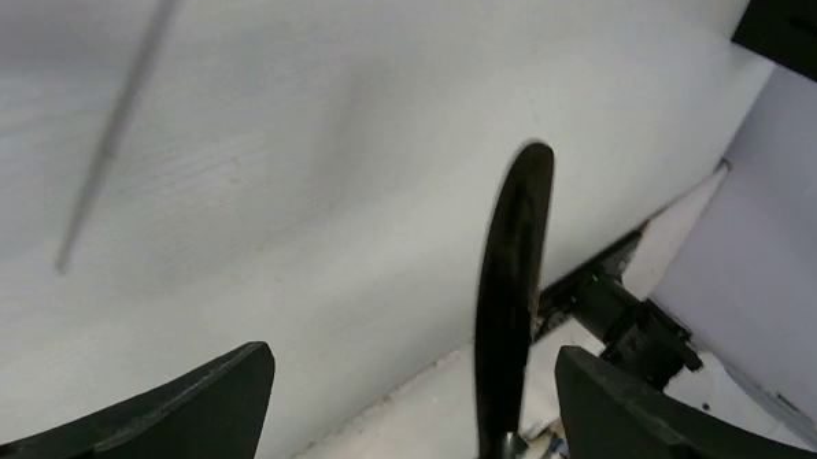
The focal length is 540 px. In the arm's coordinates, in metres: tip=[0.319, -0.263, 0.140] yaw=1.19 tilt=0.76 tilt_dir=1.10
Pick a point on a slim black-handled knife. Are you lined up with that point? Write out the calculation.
Slim black-handled knife: pixel (509, 285)
Spot straight below the gripper: (210, 159)
Offset right in the picture ≈ 0.037 m
Offset up in the picture ≈ 0.002 m
Picture right, in the arm's axes = (cos(yaw), sin(yaw)) = (cos(1.19), sin(1.19)) = (0.372, 0.928)
Picture up, in the arm's axes = (-sin(yaw), cos(yaw)) = (-0.928, 0.372)
Move = offset right × picture right + offset up × picture up = 0.037 × (0.372, 0.928) + 0.002 × (-0.928, 0.372) = (0.012, 0.035) m
Goal = tip + move = (0.319, -0.263) + (0.012, 0.035) = (0.331, -0.228) m
Length of the move = √(0.012² + 0.035²) = 0.037 m
Lined up (within 0.02 m)? 0.037 ≥ 0.02, so no
